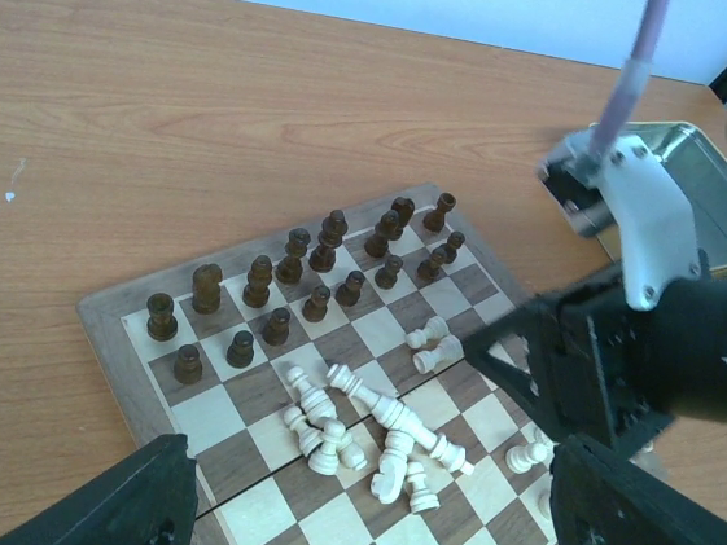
Determine whether pixel (434,460) is positioned at a distance of less than 0.7 metres from the camera. Return JSON. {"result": true}
At what distance from the camera does pixel (69,100) appear, in metres? Return JSON. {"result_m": 0.404}
Say how far pixel (258,483) is from pixel (513,58). (Unit: metres) Return JSON. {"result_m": 0.598}
How much greater is the camera distance to pixel (599,35) than to pixel (258,483), in metres? Return JSON. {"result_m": 0.435}
Compared with pixel (272,492), is pixel (513,58) farther from the camera? Return JSON. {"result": true}
